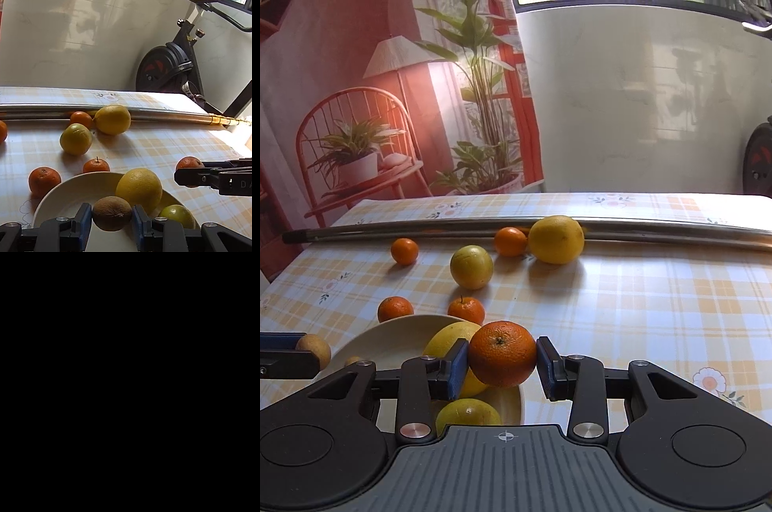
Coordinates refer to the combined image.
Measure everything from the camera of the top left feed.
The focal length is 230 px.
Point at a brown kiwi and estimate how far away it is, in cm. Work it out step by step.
Position in the image: (112, 213)
Edges: (111, 196), (111, 231)
Span in the image = 231 - 196 = 35 px
Actual span: about 2.3 cm
Depth = focal length * actual span / span in the image = 230 * 2.3 / 35 = 15.1 cm
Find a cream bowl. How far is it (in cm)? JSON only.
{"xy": [66, 196], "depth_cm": 25.8}
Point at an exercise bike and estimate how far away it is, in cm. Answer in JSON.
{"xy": [179, 70], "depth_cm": 119.5}
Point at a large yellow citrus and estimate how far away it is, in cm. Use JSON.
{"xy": [138, 189], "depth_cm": 24.8}
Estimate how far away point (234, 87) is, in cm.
120.1
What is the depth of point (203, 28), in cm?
132.5
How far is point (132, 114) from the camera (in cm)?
46.6
